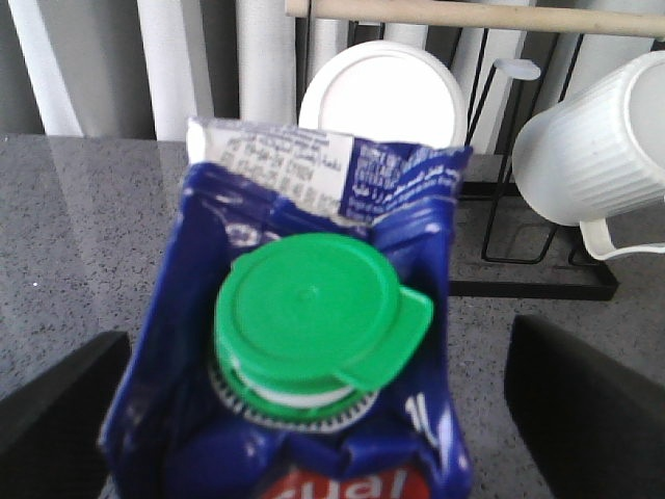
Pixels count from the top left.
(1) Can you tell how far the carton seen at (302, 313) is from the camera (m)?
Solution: 0.082
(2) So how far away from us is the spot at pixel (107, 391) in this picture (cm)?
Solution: 8.5
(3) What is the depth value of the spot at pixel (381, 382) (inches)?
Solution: 2.9
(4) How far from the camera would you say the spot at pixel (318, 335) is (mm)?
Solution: 79
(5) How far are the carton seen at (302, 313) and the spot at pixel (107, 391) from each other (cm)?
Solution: 3.5
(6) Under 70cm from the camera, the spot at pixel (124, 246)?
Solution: yes
